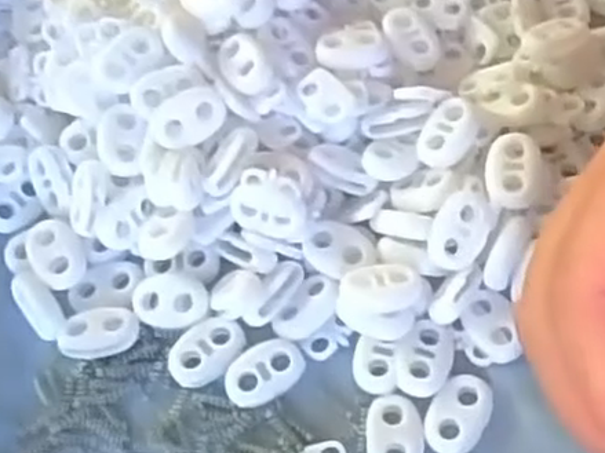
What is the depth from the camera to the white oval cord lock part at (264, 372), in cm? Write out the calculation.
Edges: (228, 399), (299, 348)
Actual span across the line of sight: about 2.4 cm
Span in pixels = sqrt((299 - 228)^2 + (399 - 348)^2) = 87 px
Focal length: about 890 px
Distance = focal length * actual span / span in pixels = 890 * 2.4 / 87 = 24.6 cm
